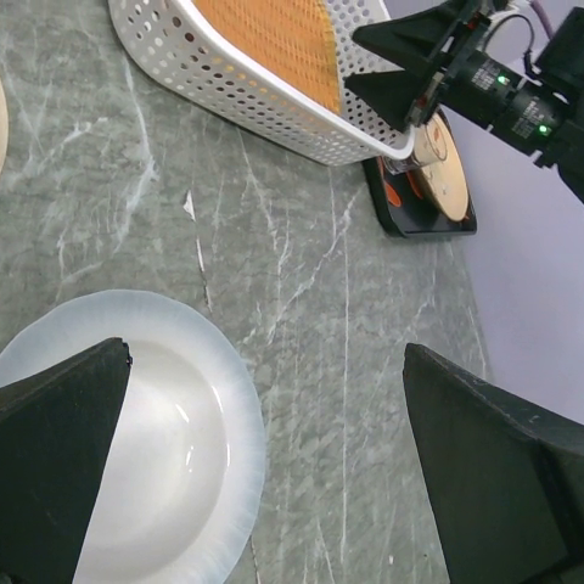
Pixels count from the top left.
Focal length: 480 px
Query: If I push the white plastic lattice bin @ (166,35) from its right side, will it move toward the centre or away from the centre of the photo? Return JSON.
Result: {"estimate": "away from the centre"}
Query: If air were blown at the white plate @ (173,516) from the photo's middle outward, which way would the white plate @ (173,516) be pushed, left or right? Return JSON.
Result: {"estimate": "left"}
